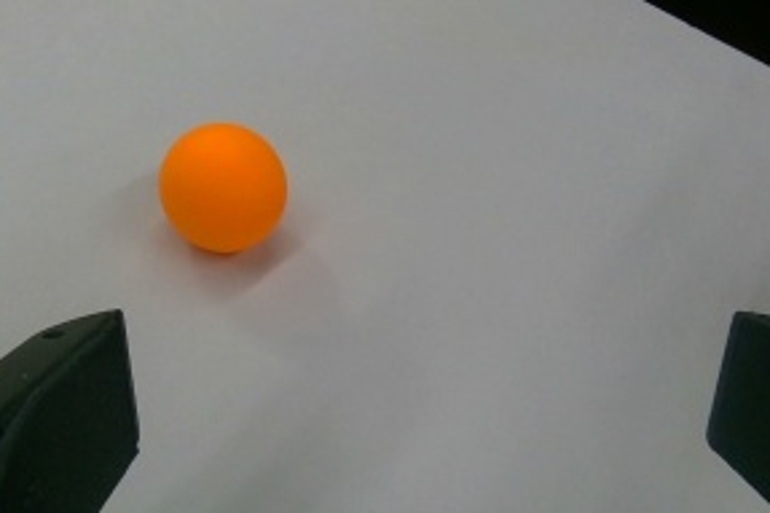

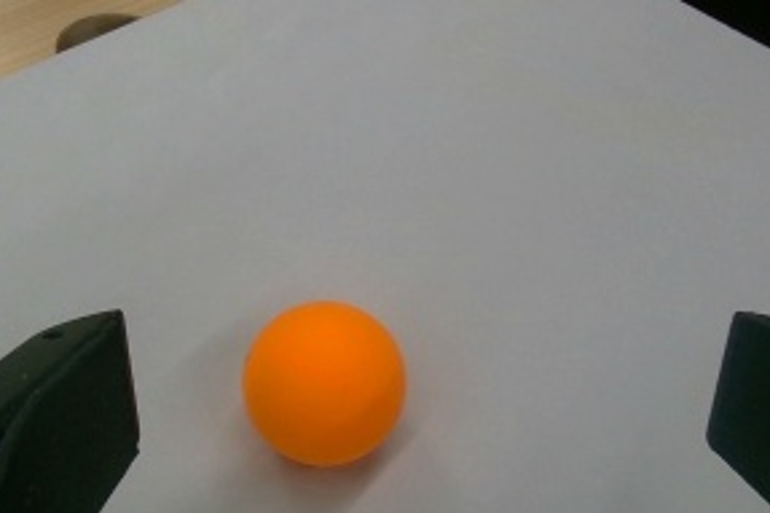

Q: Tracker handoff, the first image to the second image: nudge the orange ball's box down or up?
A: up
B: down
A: B
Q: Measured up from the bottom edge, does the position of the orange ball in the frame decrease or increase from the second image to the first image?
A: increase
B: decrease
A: A
